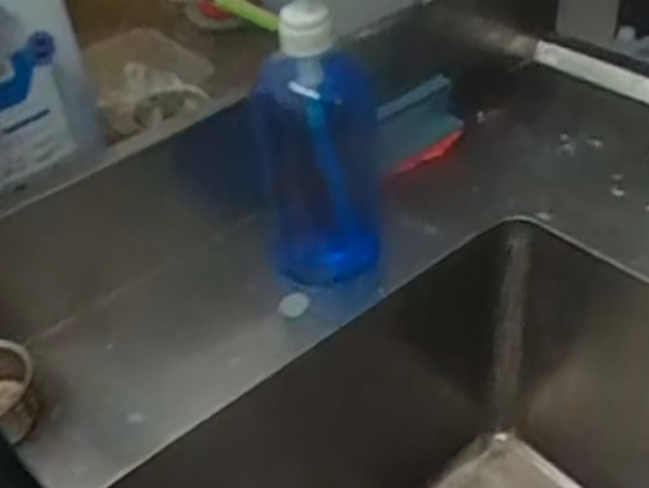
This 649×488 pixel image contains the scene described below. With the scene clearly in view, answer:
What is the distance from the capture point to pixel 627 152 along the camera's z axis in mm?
728

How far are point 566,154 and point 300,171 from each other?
0.923ft

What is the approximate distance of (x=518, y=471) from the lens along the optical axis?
83.2 cm

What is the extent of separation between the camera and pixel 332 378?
74.9 centimetres

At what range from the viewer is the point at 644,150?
0.73 metres

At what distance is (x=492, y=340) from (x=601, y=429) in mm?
124

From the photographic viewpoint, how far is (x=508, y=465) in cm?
83.6

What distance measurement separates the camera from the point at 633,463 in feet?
2.44

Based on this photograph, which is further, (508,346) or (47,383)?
(508,346)

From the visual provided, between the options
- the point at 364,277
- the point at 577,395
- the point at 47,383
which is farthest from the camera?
the point at 577,395

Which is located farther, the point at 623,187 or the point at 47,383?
the point at 623,187

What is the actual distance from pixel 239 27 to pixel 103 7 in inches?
10.51

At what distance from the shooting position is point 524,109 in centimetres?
85.2

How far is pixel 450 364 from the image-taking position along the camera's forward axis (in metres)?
0.77

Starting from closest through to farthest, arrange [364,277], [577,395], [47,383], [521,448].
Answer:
[47,383] < [364,277] < [577,395] < [521,448]

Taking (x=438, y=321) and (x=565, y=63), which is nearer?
(x=438, y=321)

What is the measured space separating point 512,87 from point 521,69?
0.198ft

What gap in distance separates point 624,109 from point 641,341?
27.1 centimetres

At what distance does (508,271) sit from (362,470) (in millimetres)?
274

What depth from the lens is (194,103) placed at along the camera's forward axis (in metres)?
0.78

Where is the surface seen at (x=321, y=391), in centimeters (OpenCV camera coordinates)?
(-0.3, 13.6, 75.9)

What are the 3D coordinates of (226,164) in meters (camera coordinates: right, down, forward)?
(-0.076, -0.062, 0.632)

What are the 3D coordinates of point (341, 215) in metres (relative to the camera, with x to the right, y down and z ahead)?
(0.014, -0.023, 0.647)
